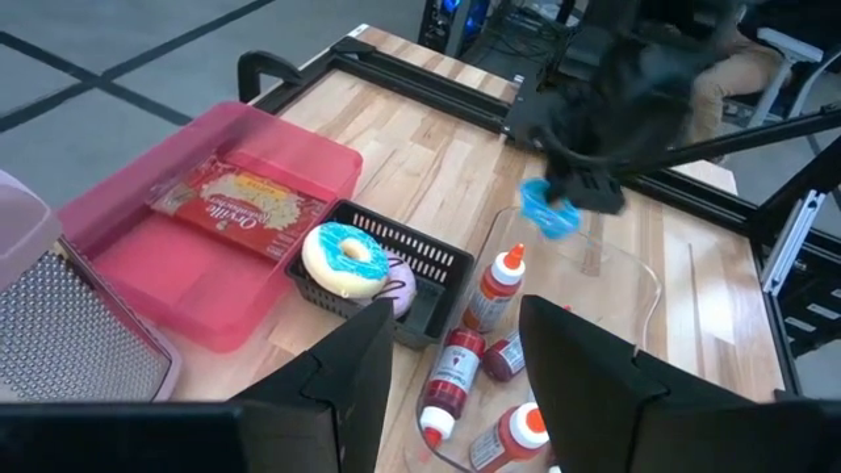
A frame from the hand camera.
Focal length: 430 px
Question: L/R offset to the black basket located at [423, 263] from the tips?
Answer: 1.1 cm left

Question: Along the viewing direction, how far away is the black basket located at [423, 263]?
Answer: 45.6 cm

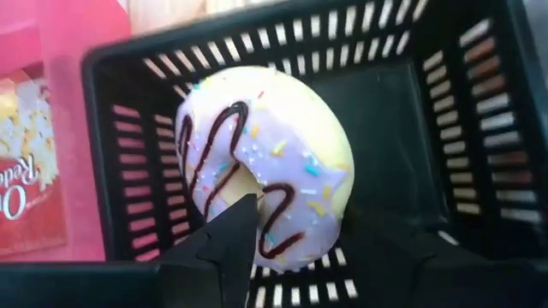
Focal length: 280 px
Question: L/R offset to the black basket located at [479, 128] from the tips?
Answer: 7.2 cm right

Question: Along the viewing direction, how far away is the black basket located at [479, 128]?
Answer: 11.1 cm

